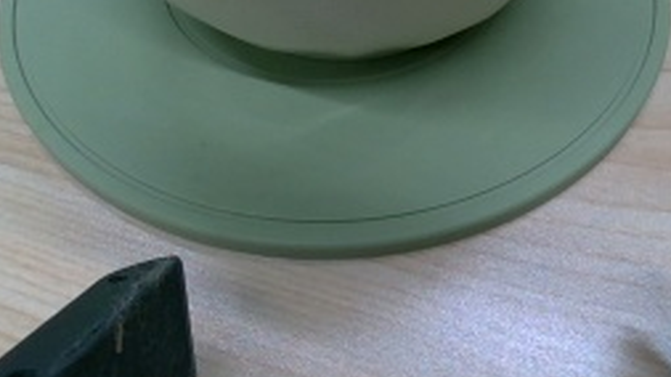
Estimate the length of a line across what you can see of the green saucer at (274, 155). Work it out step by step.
True size ≈ 13.3 cm
Edges: (17, 103), (640, 103)
Size in pixels = 640 - 17 = 623 px
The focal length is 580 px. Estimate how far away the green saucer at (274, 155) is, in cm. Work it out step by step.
Distance = focal length * true size / size in pixels = 580 * 13.3 / 623 = 12.4 cm
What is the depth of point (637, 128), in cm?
12.4
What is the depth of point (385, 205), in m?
0.11
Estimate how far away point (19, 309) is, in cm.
10.5
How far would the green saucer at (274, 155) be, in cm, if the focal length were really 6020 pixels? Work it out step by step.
Distance = focal length * true size / size in pixels = 6020 * 13.3 / 623 = 128.5 cm
